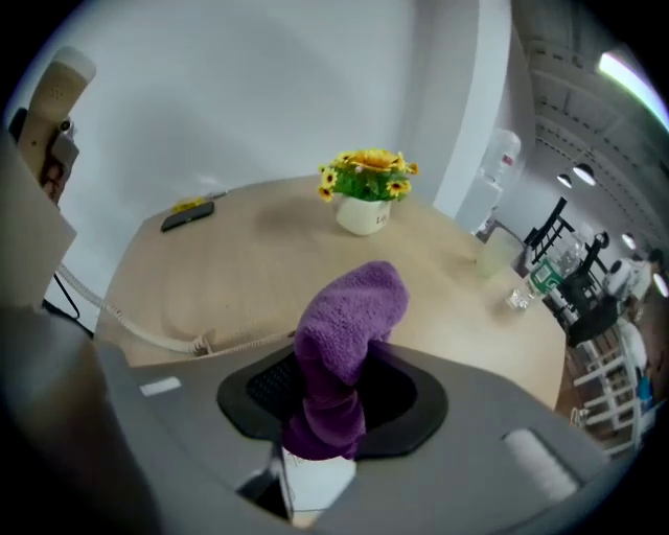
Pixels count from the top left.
The spot at 455,313 sits 9 inches from the camera.
The spot at 389,193 sits 11 inches from the camera.
The spot at 369,140 sits 25 inches from the camera.
The spot at 358,252 sits 12 inches from the camera.
The spot at 308,278 sits 10 inches from the camera.
The spot at 284,227 sits 14 inches from the camera.
